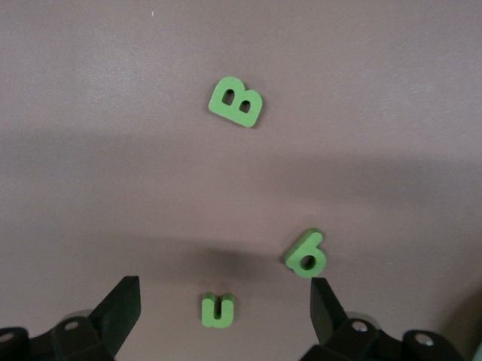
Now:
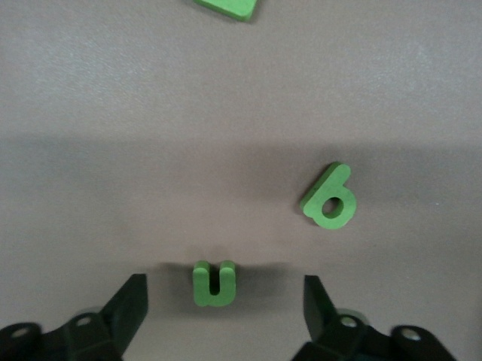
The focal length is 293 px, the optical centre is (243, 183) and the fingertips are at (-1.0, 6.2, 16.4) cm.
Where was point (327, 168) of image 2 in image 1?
[306, 232]
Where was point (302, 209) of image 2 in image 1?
[285, 262]
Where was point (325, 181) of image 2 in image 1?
[303, 243]
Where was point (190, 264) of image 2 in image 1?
[200, 294]
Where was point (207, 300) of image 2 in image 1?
[211, 322]
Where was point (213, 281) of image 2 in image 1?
[217, 308]
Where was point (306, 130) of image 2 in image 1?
[292, 203]
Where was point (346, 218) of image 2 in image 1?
[318, 270]
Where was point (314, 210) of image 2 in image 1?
[294, 263]
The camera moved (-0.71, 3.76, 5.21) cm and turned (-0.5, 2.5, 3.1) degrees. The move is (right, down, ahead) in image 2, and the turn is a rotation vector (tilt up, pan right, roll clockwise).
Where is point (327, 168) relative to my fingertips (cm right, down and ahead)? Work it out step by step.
In image 1: (306, 232)
Lens distortion: small
Corrected for the turn = (306, 232) rotated by (0.5, -2.5, -3.1) degrees = (295, 226)
Parallax in y = 226 − 168 = 58 px
Pixels from centre = 226 − 183 = 43 px
Depth = (focal length × move down − pixels from centre × move ahead) ÷ parallax = (293 × 3.76 − 43 × 5.21) ÷ 58 = (1101.68 − 224.03) ÷ 58 = 877.65 ÷ 58 = 15.1 cm
Right of the camera = (x − centre x) × depth ÷ focal length = (327 − 243) × 15.1 ÷ 293 = 4.3 cm
Down from the camera = (y − centre y) × depth ÷ focal length = (168 − 183) × 15.1 ÷ 293 = -0.8 cm
Offset = (right, down, depth) − fingertips = (4.3, -0.8, 15.1) − (-1.0, 6.2, 16.4) = (5.3, -7.0, -1.3) cm
If I closed now, would that point be between the fingertips? no
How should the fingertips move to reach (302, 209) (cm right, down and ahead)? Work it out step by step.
In image 1: (285, 262)
Lens distortion: small
Corrected for the turn = (285, 262) rotated by (0.5, -2.5, -3.1) degrees = (276, 257)
Parallax in y = 257 − 209 = 48 px
Pixels from centre = 257 − 183 = 74 px
Depth = (focal length × move down − pixels from centre × move ahead) ÷ parallax = (293 × 3.76 − 74 × 5.21) ÷ 48 = (1101.68 − 385.54) ÷ 48 = 716.14 ÷ 48 = 14.9 cm
Right of the camera = (x − centre x) × depth ÷ focal length = (302 − 243) × 14.9 ÷ 293 = 3.0 cm
Down from the camera = (y − centre y) × depth ÷ focal length = (209 − 183) × 14.9 ÷ 293 = 1.3 cm
Offset = (right, down, depth) − fingertips = (3.0, 1.3, 14.9) − (-1.0, 6.2, 16.4) = (4.0, -4.9, -1.5) cm
If I closed now, would that point be between the fingertips? no
